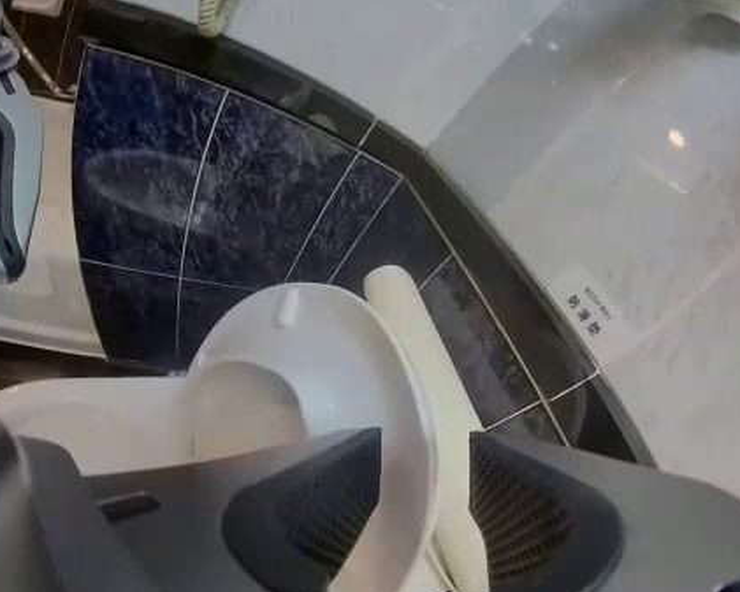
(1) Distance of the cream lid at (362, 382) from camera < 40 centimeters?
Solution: yep
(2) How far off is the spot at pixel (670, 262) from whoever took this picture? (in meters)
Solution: 0.142 meters
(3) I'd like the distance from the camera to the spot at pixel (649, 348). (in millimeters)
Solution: 151 millimeters
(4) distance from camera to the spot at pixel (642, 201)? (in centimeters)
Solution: 16.6 centimeters
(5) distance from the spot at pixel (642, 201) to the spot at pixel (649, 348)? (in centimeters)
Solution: 14.6 centimeters
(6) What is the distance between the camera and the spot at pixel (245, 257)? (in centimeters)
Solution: 56.2 centimeters
